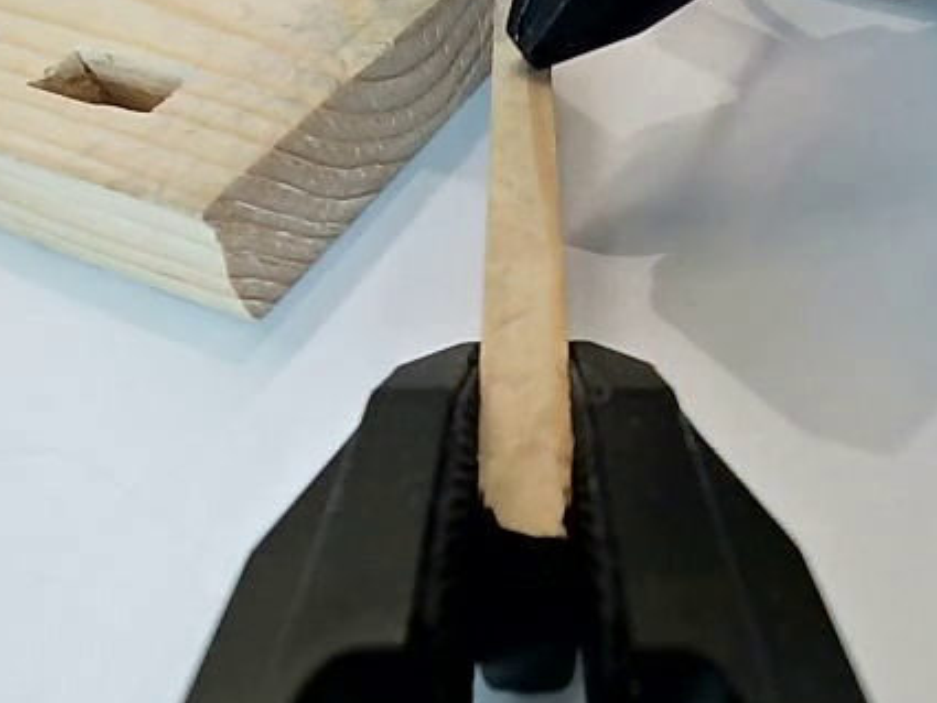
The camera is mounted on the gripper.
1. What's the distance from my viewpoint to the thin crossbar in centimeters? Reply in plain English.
I'd say 10cm.
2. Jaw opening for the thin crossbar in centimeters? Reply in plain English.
Best guess: 1cm.
